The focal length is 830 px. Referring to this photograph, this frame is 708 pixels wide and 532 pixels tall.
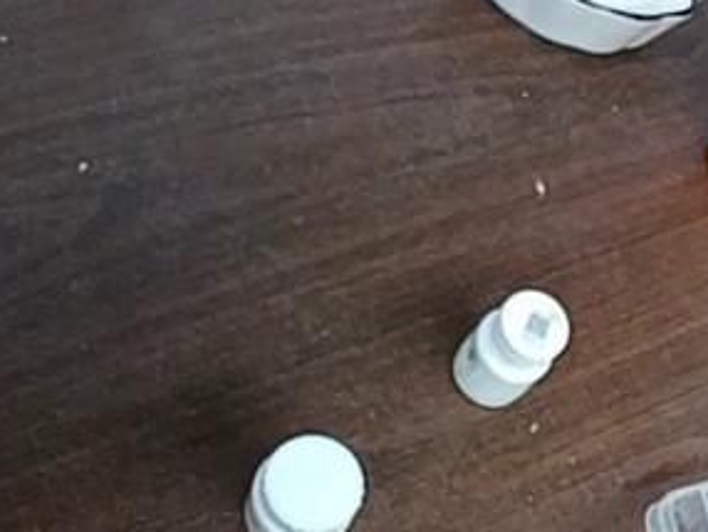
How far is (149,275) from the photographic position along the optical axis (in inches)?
12.43

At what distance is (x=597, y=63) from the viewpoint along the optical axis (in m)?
0.416

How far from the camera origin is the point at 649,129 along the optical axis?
0.401 meters

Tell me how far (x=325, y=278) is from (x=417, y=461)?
0.081m

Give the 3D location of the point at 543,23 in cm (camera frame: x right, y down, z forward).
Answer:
(9.5, -12.2, 40.1)

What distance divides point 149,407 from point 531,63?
250mm

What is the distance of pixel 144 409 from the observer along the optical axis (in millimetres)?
292

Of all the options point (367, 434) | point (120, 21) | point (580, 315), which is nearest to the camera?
point (367, 434)

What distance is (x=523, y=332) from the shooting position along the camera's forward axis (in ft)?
0.913

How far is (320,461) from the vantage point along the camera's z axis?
23.6 cm

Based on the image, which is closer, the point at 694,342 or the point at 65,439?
the point at 65,439

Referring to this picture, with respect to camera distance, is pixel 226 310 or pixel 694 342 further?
pixel 694 342

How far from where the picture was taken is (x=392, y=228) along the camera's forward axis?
0.346m

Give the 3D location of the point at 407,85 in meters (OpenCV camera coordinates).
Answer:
(0.025, -0.084, 0.383)

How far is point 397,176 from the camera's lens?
0.358 m

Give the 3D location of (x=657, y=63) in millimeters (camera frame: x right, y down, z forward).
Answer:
(165, -111, 426)

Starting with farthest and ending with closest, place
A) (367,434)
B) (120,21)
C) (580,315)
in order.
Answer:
(120,21), (580,315), (367,434)

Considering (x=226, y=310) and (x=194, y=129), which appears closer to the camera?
(x=226, y=310)

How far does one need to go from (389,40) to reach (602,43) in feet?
0.364

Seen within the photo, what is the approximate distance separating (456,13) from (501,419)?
212mm

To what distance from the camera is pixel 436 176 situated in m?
0.362

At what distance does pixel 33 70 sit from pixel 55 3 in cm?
4.3

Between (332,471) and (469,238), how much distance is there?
0.146 meters
